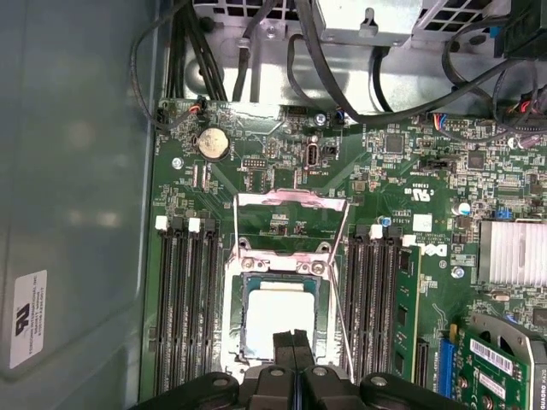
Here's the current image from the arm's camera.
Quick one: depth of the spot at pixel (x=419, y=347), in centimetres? Approx. 22.1 cm.
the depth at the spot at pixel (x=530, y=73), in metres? Approx. 0.244 m.
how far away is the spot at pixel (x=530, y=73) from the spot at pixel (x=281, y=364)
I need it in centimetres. Approx. 27.0 cm.
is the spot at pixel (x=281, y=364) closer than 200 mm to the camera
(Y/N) Y.
